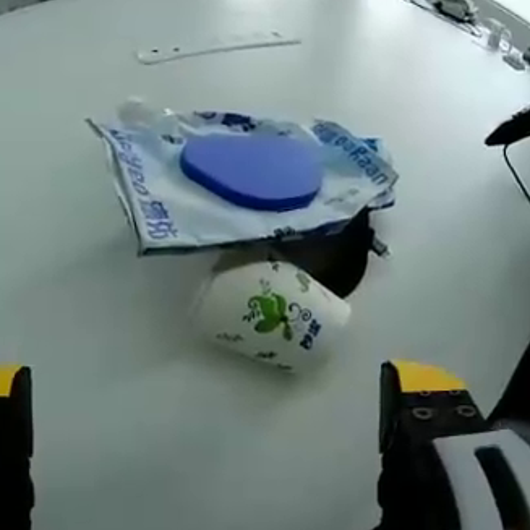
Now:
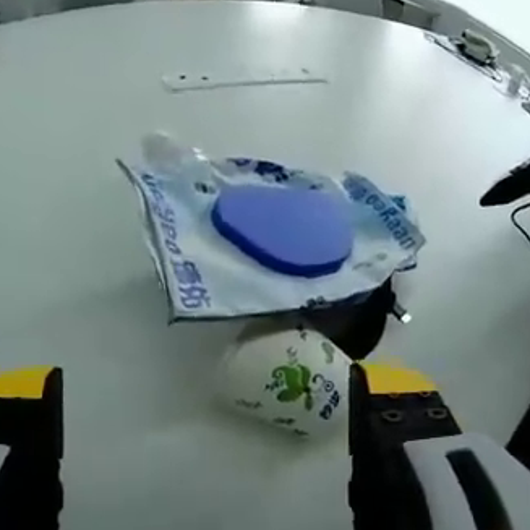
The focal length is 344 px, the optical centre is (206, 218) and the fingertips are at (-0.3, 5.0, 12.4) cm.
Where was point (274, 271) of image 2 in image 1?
[242, 206]
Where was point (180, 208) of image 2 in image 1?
[148, 157]
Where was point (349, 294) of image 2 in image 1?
[318, 224]
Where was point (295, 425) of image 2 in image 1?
[278, 359]
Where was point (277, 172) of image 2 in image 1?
[245, 123]
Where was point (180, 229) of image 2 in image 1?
[148, 174]
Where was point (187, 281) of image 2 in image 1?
[155, 217]
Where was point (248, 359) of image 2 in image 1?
[223, 290]
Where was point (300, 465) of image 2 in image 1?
[287, 399]
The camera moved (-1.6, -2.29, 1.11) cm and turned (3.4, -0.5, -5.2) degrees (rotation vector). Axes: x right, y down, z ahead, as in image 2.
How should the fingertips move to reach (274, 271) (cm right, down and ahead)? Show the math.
Match in image 1: (242, 206)
Lens distortion: small
Corrected for the turn = (242, 206) rotated by (-3.4, 0.5, 5.2) degrees = (245, 230)
Shift in y = 230 − 271 = -41 px
Pixels from centre = 230 − 218 = 12 px
Depth = (focal length × move down − pixels from centre × move ahead) ÷ shift = (344 × (-2.29) − 12 × 1.11) ÷ (-41) = (-787.76 − 13.32) ÷ (-41) = -801.08 ÷ (-41) = 19.5 cm
Right of the camera ≈ 4.0 cm
Down from the camera ≈ 3.1 cm
Offset = (right, down, depth) − fingertips = (4.0, 3.1, 19.5) − (-0.3, 5.0, 12.4) = (4.3, -1.9, 7.1) cm
Between the fingers? no
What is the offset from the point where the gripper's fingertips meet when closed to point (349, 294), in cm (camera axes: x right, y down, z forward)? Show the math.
Match in image 1: (318, 224)
Lens distortion: too large to triangulate
Estimated depth ≈ 18.7 cm
Right of the camera ≈ 8.5 cm
Down from the camera ≈ 4.5 cm
Offset = (right, down, depth) − fingertips = (8.5, 4.5, 18.7) − (-0.3, 5.0, 12.4) = (8.8, -0.5, 6.3) cm
Between the fingers? no
